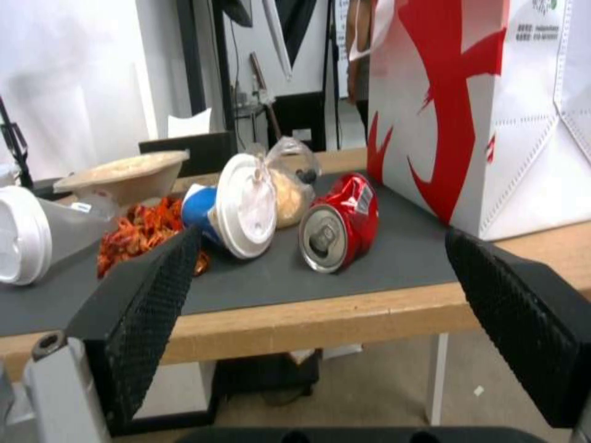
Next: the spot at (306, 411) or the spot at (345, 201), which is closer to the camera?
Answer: the spot at (345, 201)
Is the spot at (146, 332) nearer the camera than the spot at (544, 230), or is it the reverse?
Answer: the spot at (146, 332)
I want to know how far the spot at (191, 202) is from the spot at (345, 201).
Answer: approx. 7.4 in
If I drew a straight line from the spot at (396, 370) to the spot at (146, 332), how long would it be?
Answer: approx. 50.9 in
